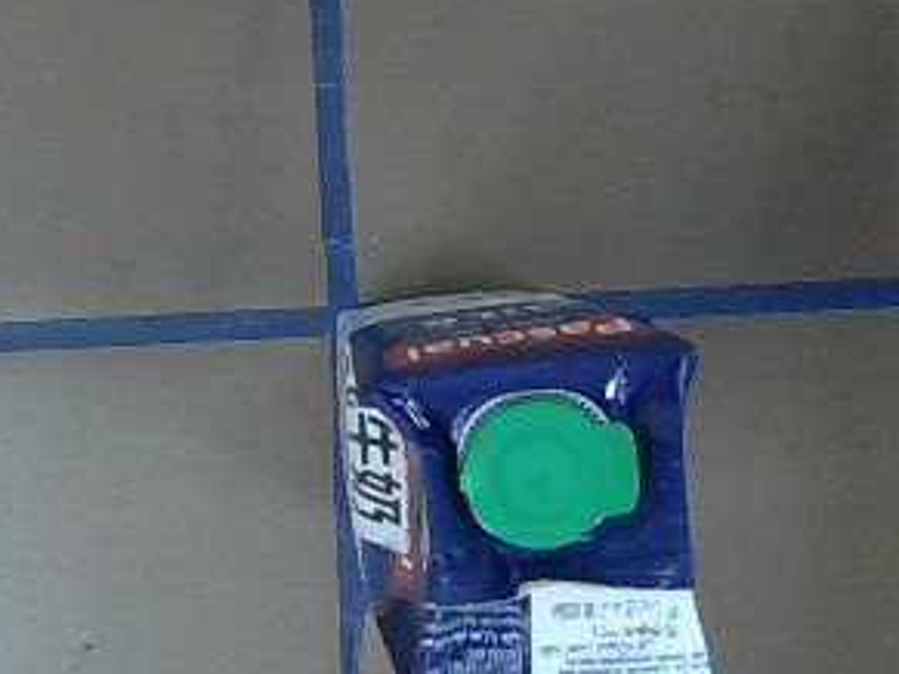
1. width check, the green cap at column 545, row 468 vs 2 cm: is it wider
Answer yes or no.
Yes.
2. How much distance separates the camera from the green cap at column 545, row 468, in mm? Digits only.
292
